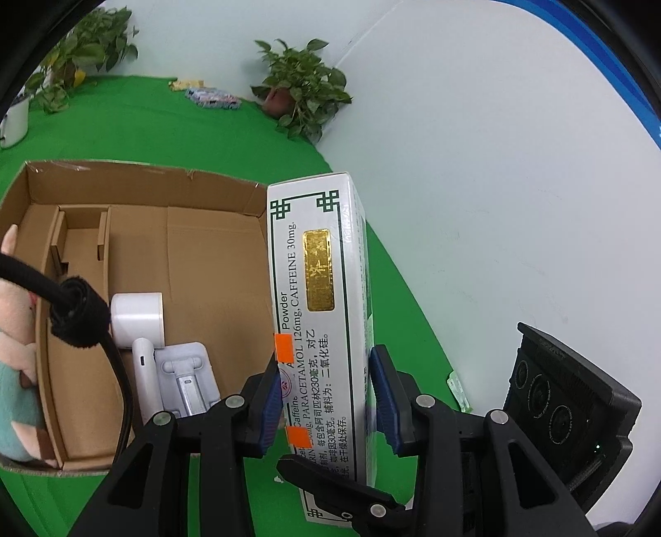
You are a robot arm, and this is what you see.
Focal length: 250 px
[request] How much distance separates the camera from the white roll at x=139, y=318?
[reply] Approx. 21.8 centimeters
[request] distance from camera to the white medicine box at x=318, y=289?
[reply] Approx. 9.7 centimeters
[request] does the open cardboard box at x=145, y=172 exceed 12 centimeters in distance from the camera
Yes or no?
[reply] Yes
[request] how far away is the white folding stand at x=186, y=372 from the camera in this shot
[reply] Approx. 24.7 centimeters
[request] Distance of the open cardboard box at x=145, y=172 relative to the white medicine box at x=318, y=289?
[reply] Approx. 37.5 centimeters
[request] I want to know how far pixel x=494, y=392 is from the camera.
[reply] Approx. 50.1 centimeters
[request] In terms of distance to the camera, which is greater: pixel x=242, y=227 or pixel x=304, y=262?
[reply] Pixel x=242, y=227
